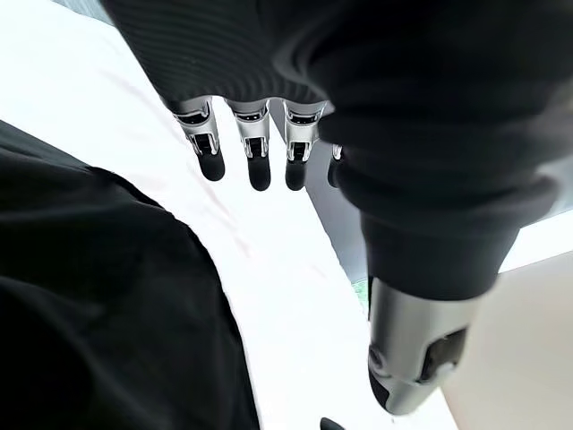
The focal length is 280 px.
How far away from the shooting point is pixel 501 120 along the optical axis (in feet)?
0.15

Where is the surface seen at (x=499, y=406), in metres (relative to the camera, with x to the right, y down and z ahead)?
(0.895, 0.760, 1.213)

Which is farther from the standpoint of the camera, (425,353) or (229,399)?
(229,399)

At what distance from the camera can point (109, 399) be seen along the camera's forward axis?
0.13m

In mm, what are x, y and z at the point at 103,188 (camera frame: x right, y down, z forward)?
(-139, -31, 207)

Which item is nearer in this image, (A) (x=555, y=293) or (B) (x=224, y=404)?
(B) (x=224, y=404)

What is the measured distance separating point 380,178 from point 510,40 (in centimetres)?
2.9

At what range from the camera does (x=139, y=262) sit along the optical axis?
0.20 meters

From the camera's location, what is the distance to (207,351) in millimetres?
197

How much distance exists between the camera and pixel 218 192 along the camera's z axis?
421 millimetres

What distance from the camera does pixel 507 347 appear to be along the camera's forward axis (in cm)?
121.7

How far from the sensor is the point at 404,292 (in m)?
0.07

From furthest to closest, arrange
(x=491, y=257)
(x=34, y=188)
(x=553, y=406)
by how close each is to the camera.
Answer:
(x=553, y=406) > (x=34, y=188) > (x=491, y=257)

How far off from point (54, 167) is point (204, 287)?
0.13 metres

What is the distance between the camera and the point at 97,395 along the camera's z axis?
128 millimetres

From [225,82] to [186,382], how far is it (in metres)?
0.17

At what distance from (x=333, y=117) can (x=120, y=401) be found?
15.9 centimetres
